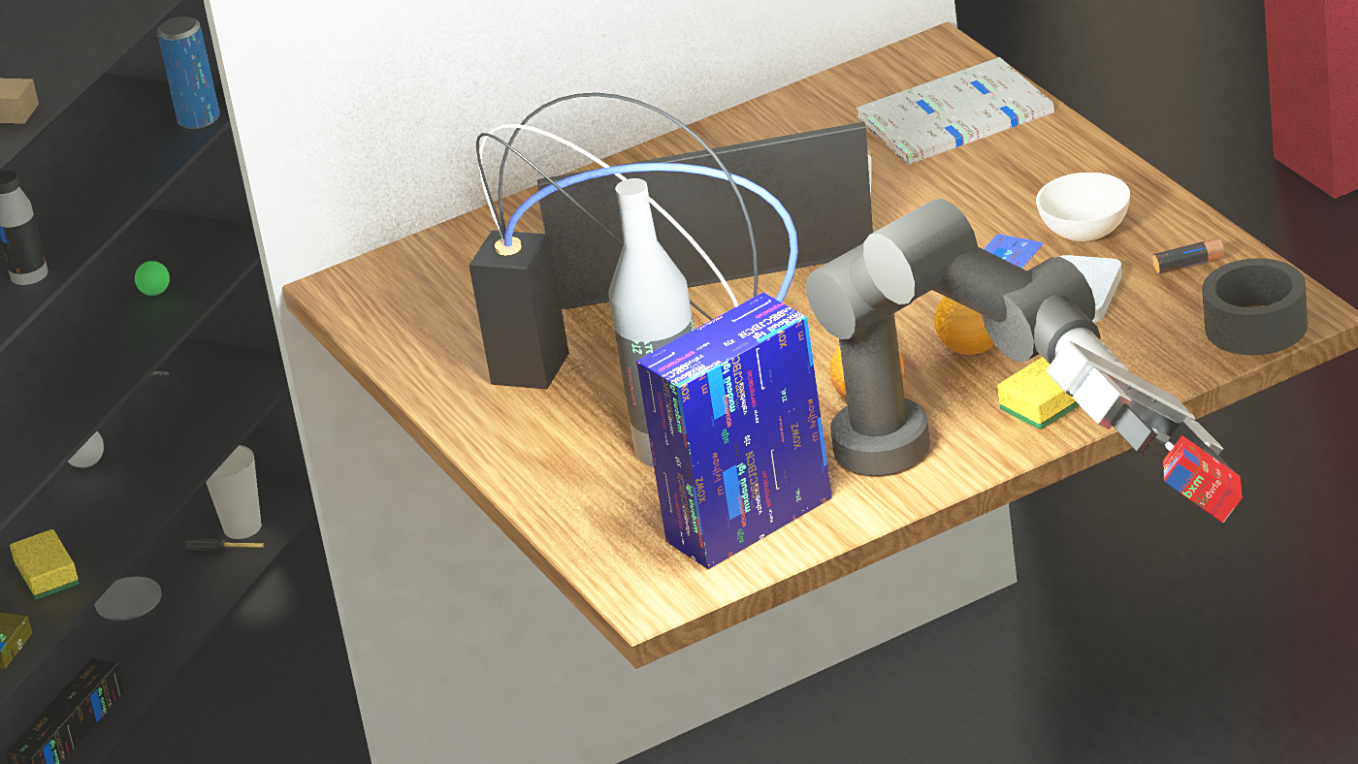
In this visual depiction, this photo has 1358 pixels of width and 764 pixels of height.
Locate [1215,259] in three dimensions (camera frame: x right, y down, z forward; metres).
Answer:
(0.547, -0.125, 4.319)

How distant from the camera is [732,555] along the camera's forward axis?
4.005 m

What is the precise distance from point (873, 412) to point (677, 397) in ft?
0.840

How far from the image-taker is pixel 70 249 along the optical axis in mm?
5018

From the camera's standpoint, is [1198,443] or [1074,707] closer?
[1198,443]

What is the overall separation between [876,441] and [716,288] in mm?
392

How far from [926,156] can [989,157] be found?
6.8 centimetres

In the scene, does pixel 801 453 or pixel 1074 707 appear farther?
pixel 1074 707

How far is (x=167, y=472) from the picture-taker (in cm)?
531.7

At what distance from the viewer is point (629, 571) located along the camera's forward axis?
4.007 m

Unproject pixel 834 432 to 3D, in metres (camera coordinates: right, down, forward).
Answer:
(0.150, 0.049, 4.093)

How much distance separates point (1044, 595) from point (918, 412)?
115.8 centimetres

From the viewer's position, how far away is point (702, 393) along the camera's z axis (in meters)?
3.897

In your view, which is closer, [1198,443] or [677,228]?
[1198,443]

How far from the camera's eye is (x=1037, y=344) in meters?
3.880

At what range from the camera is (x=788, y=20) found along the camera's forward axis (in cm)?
468.4

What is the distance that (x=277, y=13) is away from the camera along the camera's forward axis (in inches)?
171.62

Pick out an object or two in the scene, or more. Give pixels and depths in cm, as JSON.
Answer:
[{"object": "laptop", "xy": [714, 213], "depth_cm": 431.0}]
